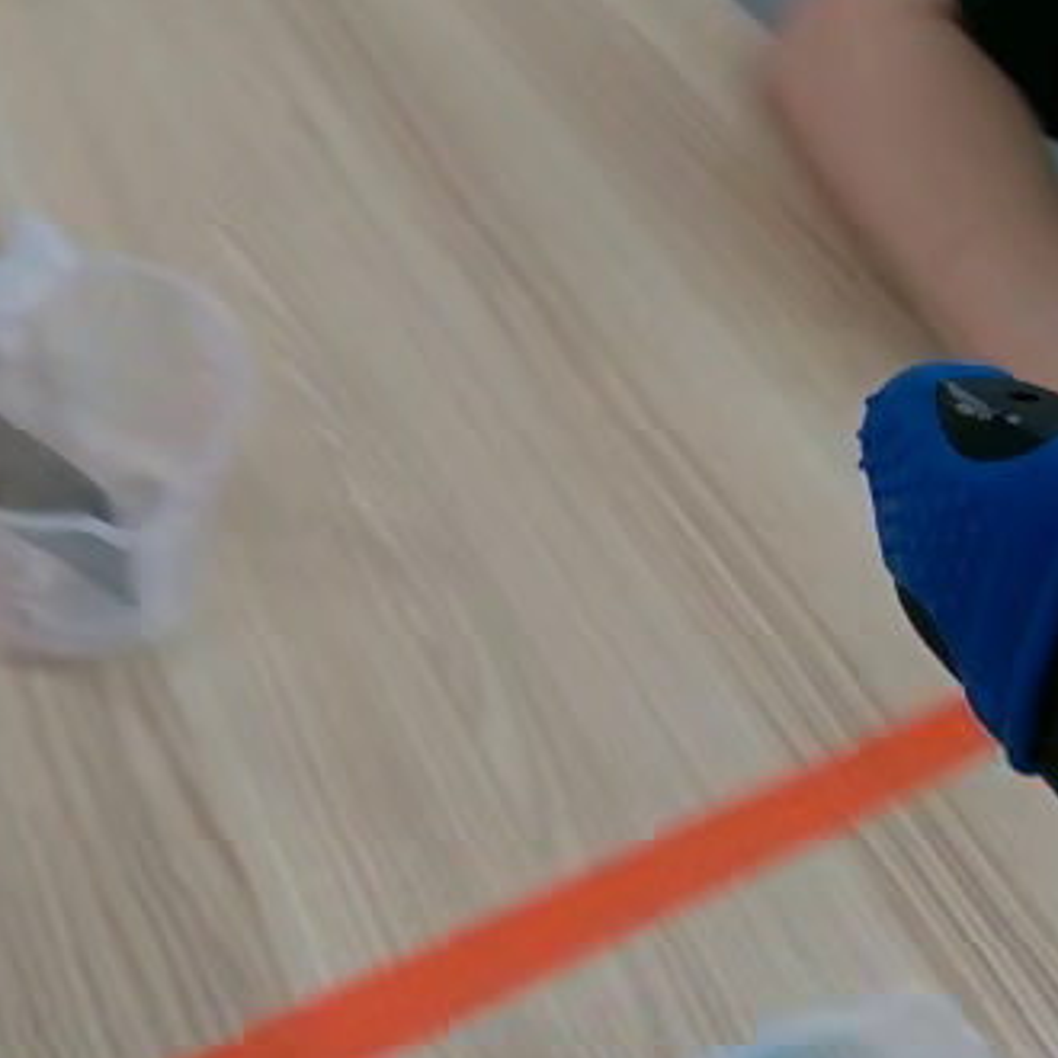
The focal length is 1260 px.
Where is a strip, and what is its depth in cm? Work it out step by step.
Location: (296, 1053)
Opposite edges: (487, 916), (522, 988)
Apparent size = √((522 - 487)² + (988 - 916)²) = 80 px
True size ≈ 1.9 cm
Distance from the camera = focal length × true size / apparent size = 1260 × 1.9 / 80 = 29.9 cm
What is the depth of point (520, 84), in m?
0.581
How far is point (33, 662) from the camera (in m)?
0.359
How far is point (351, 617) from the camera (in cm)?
38.3
